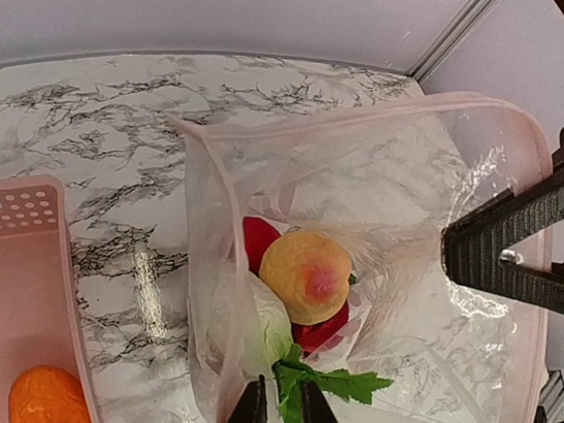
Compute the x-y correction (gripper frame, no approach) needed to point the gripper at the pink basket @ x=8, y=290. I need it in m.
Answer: left: 0.260, down: 0.086
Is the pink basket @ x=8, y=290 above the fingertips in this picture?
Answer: yes
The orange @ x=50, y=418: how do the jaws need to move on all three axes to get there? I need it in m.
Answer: left: 0.171, down: 0.129, forward: 0.046
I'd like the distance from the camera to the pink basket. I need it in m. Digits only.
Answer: 0.257
